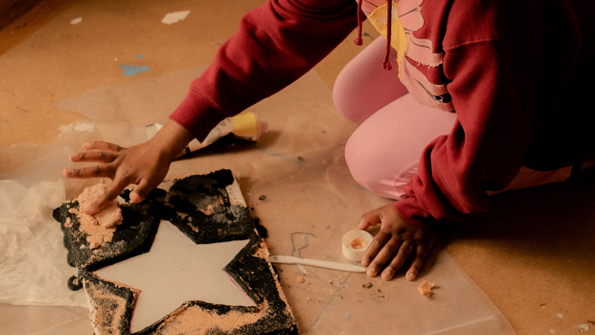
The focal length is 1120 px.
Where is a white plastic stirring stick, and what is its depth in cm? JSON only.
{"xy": [318, 263], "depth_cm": 186.6}
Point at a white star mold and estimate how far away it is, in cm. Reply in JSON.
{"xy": [179, 280], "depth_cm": 179.6}
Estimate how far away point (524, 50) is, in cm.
156.8
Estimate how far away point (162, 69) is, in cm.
223.7
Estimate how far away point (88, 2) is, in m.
2.419
